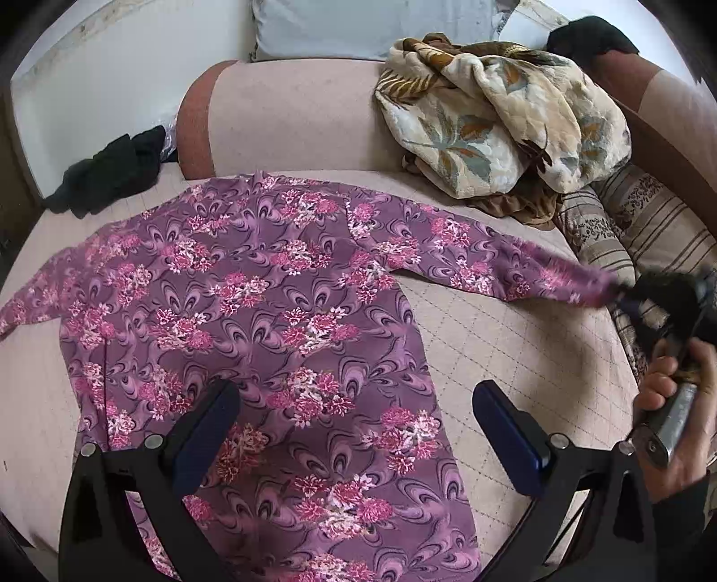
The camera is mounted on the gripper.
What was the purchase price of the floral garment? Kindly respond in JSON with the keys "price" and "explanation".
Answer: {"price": null, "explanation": "The price of the garment cannot be determined from the photo."}
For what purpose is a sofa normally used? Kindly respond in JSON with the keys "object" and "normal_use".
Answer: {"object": "sofa", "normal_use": "sitting or reclining"}
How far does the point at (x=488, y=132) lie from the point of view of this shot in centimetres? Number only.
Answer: 37.7
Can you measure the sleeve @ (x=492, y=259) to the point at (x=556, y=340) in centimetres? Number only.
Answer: 13.7
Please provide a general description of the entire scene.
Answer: A long-sleeved purple garment with a pink and white floral pattern is spread out on a pale, quilted sofa. Cushions, a crumpled leaf-patterned cloth and some dark fabric lie around it. The dark jaws of a gripper appear at the bottom, and a hand holding a dark device is visible at the right.
